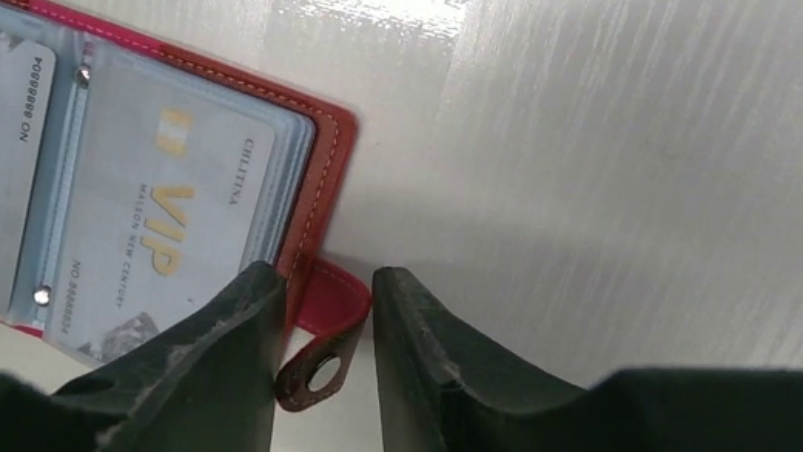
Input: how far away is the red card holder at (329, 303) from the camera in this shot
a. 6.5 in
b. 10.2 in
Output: a
